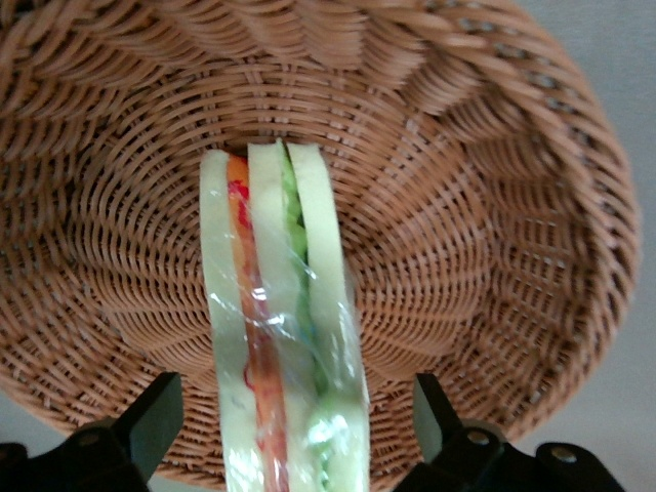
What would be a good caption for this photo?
A wrapped sandwich and a woven basket, seen from the gripper's view.
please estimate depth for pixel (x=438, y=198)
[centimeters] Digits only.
17.6
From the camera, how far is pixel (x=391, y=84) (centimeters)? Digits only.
14.7
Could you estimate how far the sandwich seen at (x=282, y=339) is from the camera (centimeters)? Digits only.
13.9
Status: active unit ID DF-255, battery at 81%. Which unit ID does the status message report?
DF-255
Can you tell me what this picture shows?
A sandwich in clear wrapping is seen from above, over a round brown wicker basket, with two dark gripper fingers at the bottom edge.
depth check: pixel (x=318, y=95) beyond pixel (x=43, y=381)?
No
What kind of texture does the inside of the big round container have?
A woven, wicker-like texture
